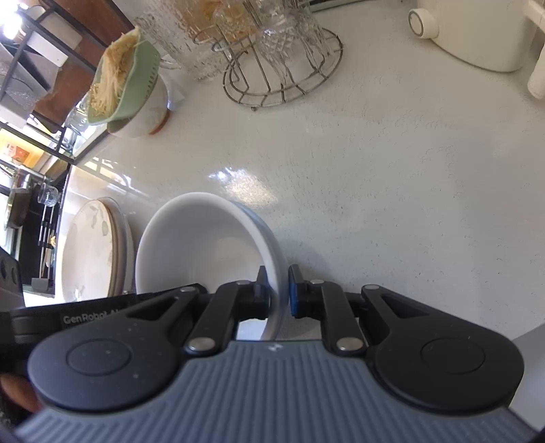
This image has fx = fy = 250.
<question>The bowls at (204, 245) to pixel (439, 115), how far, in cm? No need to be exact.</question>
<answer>25 centimetres or so.</answer>
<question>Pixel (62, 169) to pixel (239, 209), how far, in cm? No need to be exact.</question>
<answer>78 centimetres or so.</answer>
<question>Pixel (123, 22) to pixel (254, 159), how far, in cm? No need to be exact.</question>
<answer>38 centimetres or so.</answer>
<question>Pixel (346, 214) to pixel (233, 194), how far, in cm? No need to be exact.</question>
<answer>12 centimetres or so.</answer>
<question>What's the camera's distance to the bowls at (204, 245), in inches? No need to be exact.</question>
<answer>The camera is 7 inches from the bowls at (204, 245).</answer>
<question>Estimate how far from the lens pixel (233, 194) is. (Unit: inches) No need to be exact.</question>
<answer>Looks like 10 inches.</answer>
